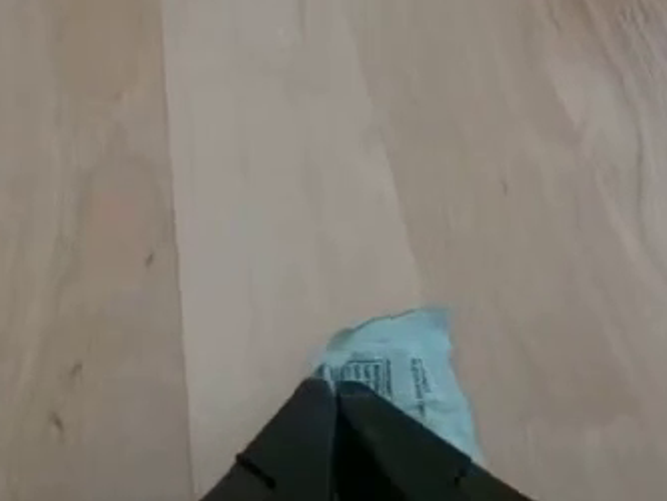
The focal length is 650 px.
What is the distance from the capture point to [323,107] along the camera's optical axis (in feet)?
0.456

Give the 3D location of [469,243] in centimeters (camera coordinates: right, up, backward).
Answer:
(2.6, 0.1, -13.1)

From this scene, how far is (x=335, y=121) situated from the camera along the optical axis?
0.138 metres

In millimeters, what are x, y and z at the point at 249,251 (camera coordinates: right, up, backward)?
(-16, 0, -118)

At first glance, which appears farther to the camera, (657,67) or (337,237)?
(657,67)

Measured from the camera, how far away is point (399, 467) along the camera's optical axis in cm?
7.3

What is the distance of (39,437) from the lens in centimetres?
9.3

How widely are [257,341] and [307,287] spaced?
0.014m

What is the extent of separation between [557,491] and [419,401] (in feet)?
0.097

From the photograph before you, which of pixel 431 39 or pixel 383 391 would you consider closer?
pixel 383 391

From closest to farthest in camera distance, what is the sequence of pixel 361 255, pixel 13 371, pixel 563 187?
1. pixel 13 371
2. pixel 361 255
3. pixel 563 187

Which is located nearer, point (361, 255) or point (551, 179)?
point (361, 255)

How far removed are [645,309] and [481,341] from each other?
0.037 metres

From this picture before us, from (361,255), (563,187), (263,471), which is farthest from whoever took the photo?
(563,187)

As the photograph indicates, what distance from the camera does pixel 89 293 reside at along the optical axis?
106mm

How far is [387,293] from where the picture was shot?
0.121 metres

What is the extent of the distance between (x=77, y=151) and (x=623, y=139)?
12.0 cm

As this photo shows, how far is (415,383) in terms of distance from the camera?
0.107m

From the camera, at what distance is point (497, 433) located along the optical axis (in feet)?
0.371

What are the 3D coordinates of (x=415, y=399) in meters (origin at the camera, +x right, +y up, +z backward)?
(0.013, -0.024, -0.105)

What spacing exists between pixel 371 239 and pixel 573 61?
0.252ft

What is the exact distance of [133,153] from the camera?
122 millimetres
